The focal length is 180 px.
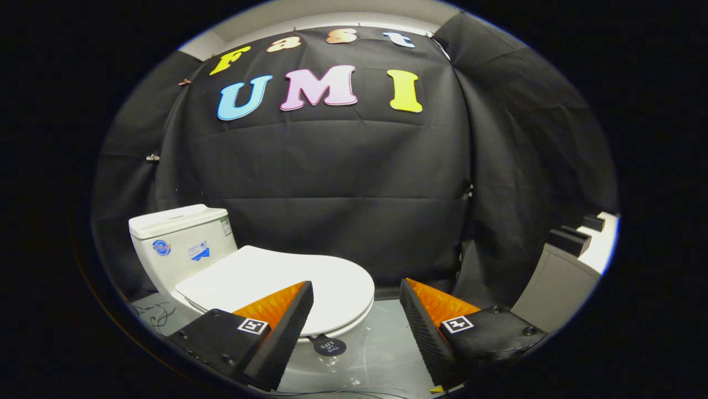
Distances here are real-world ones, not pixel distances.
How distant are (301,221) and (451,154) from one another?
78.8cm

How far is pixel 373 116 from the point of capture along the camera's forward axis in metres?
0.723

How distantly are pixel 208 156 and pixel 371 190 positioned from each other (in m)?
0.860

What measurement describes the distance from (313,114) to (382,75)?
43.1 centimetres

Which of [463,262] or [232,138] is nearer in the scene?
[232,138]

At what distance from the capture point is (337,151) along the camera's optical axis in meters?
0.734

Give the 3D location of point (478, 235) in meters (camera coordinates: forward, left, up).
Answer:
(0.753, -0.594, -0.162)

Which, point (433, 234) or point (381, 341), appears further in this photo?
point (433, 234)

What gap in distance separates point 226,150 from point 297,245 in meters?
0.635

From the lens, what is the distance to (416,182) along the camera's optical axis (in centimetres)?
77.9

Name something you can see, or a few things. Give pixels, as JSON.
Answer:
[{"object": "small dark round tag", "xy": [329, 346]}, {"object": "glossy grey floor", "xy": [387, 343]}]

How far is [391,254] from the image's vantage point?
0.820m

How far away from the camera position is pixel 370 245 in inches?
31.51

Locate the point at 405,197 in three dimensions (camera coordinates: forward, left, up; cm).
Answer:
(78.4, -20.8, 4.7)

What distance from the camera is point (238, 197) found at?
0.701 m

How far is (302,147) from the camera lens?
716mm

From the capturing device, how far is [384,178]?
766 mm

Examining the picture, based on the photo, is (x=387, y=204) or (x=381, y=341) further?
(x=387, y=204)
